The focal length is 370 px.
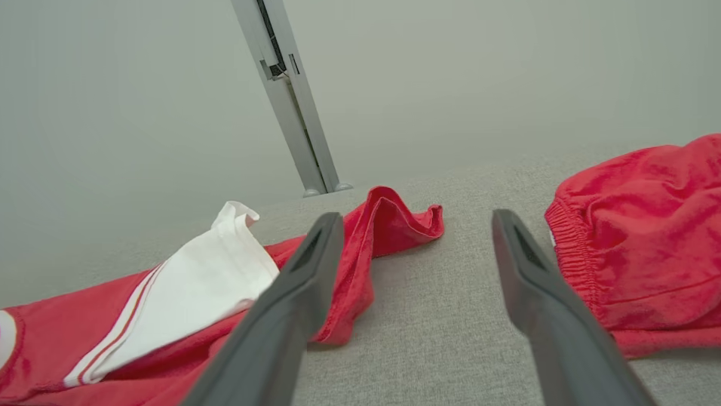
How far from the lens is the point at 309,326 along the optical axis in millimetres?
85

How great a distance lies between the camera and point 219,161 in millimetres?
780

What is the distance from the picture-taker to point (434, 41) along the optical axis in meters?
0.623

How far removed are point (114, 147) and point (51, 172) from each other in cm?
16.7

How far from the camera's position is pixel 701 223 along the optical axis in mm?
192

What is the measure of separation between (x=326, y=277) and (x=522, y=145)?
2.320ft

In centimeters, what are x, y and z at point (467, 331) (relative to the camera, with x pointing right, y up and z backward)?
(6.9, -8.2, -23.3)

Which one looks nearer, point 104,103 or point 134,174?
point 104,103

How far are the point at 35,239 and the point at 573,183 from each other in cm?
113.5

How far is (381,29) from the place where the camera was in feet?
2.043

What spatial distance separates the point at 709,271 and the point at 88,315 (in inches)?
16.72

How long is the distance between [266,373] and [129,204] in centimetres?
92.3

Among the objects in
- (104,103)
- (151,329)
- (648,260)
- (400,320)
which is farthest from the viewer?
(104,103)

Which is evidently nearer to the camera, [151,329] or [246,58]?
[151,329]

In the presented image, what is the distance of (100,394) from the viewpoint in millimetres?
243

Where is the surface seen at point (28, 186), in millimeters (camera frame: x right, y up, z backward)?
(-712, 37, -850)

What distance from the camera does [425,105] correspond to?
2.240ft

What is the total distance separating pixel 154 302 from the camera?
29.7 centimetres

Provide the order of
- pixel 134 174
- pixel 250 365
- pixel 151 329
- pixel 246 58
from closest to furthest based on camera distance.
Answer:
pixel 250 365, pixel 151 329, pixel 246 58, pixel 134 174

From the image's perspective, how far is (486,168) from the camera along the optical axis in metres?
0.422

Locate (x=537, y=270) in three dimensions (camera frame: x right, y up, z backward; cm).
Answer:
(4.0, -1.5, -8.1)

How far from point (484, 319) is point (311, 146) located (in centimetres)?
58.3

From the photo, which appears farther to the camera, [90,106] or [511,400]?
[90,106]
